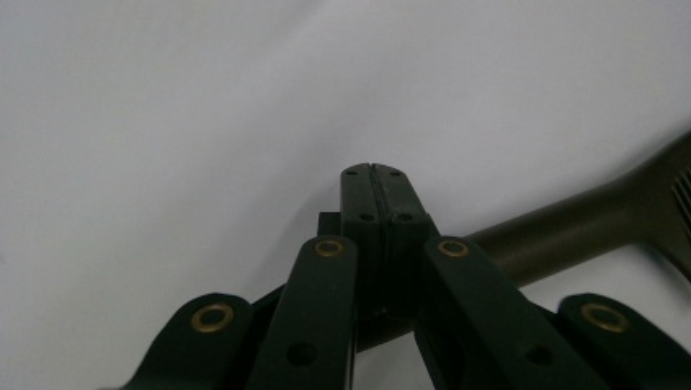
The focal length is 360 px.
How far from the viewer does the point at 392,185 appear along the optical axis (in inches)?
3.69

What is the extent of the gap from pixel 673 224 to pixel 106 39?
7.84 inches

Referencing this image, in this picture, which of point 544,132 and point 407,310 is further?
point 544,132

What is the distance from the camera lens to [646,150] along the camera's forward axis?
0.395 feet

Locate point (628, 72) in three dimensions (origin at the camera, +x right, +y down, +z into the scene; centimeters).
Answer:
(10.4, -4.5, 12.9)

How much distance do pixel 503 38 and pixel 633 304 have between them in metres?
0.10

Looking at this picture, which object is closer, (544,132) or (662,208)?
(662,208)

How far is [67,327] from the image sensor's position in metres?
0.11

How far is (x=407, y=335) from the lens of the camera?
0.10 metres

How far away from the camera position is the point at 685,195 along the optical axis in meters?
0.10

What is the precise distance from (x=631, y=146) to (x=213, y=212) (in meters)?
0.14

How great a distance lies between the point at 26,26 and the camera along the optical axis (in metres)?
0.14

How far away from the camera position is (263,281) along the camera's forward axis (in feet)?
0.36

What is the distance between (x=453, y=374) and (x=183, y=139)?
11.0cm

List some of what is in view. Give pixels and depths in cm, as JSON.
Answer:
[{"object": "comb", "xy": [574, 232], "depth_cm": 9.4}]

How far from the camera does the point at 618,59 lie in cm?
13.0

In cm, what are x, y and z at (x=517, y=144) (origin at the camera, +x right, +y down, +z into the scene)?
(5.9, -1.7, 12.2)
